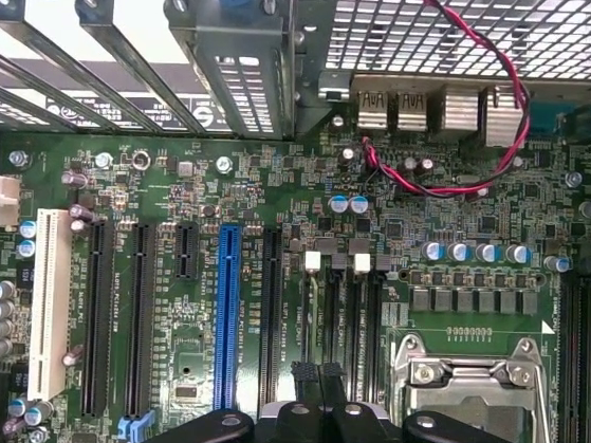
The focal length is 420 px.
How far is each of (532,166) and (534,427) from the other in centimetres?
12.5

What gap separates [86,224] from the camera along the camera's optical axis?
0.636 ft

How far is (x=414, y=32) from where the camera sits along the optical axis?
13.4 centimetres

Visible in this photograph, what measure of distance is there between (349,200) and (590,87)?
0.11 meters

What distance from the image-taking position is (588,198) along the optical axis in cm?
20.4

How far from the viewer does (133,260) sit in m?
0.20

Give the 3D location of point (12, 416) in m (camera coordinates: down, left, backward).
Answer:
(0.091, 0.133, -0.194)

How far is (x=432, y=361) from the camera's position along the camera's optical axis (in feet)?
0.64

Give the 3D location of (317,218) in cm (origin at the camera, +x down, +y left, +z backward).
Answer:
(-0.2, -1.1, -20.2)

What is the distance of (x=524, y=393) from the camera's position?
0.19 m

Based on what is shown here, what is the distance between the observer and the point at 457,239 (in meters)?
0.20

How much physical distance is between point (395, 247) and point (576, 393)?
11.2 centimetres

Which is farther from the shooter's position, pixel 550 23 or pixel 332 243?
pixel 332 243

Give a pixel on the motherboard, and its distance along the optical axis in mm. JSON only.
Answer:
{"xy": [276, 184], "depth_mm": 203}

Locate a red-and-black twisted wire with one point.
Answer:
[461,189]

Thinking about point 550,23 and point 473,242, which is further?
point 473,242

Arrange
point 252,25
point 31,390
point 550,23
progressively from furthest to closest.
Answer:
point 31,390
point 550,23
point 252,25

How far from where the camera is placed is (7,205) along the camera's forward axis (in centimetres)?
19.3

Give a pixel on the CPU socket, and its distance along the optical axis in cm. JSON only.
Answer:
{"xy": [473, 381], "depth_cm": 19.3}

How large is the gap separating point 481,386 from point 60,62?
0.693 ft
